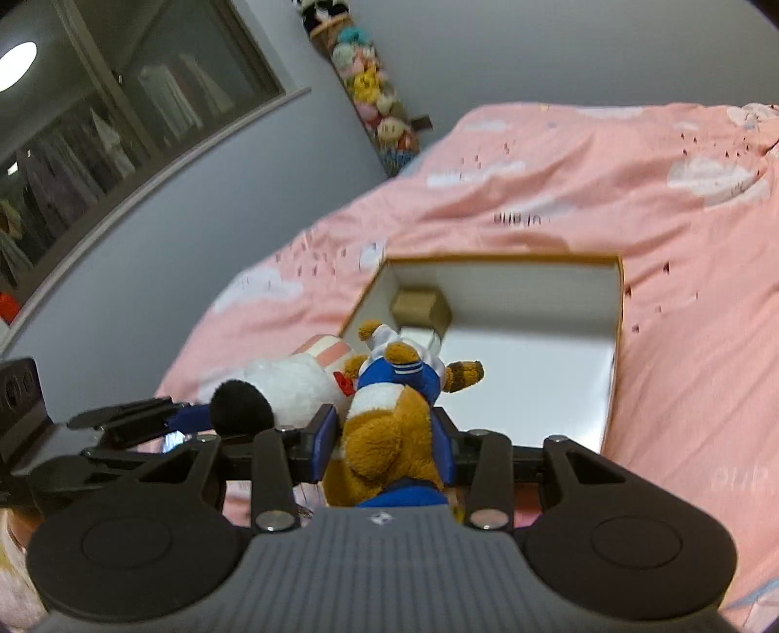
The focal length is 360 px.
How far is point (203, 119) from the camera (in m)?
1.304
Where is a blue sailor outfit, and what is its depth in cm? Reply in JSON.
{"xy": [415, 377], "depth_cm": 14.4}
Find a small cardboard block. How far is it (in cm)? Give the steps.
Pixel: (421, 311)
Endpoints: (392, 300), (452, 316)
Apparent size = √((452 - 392)² + (316 - 300)²) = 62 px
Real size ≈ 8.3 cm
Distance from the camera = focal length × real size / apparent size = 360 × 8.3 / 62 = 48.2 cm
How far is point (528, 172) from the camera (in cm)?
56.6
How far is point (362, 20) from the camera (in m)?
1.431
